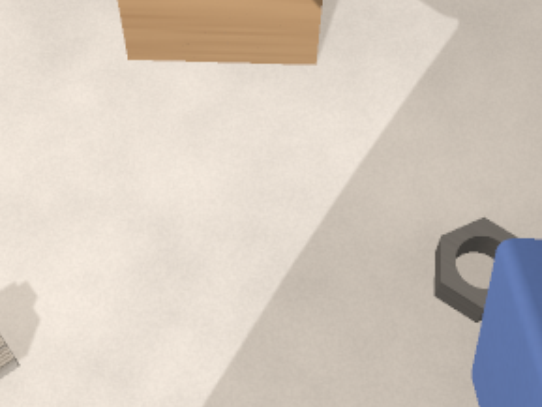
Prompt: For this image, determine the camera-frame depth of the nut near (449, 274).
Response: Roughly 272 mm.

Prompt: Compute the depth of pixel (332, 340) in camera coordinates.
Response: That's 276 mm.

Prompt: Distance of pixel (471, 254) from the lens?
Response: It's about 286 mm away.

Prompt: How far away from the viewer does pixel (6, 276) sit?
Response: Roughly 281 mm from the viewpoint.

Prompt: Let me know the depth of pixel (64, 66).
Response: Roughly 305 mm.

